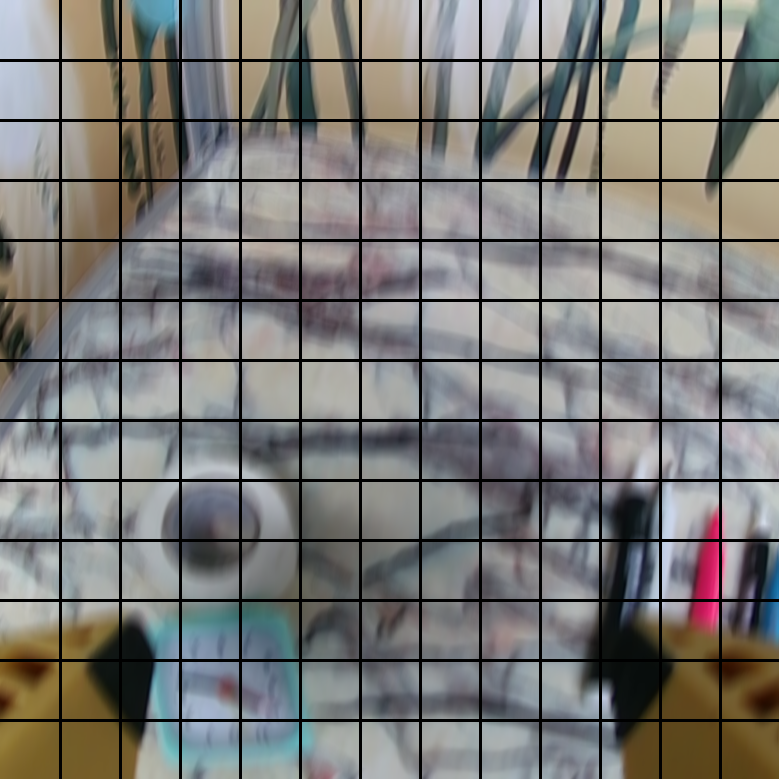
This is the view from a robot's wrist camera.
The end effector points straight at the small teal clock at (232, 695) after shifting 5 cm left and 10 cm down.
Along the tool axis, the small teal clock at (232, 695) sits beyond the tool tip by 4 cm.
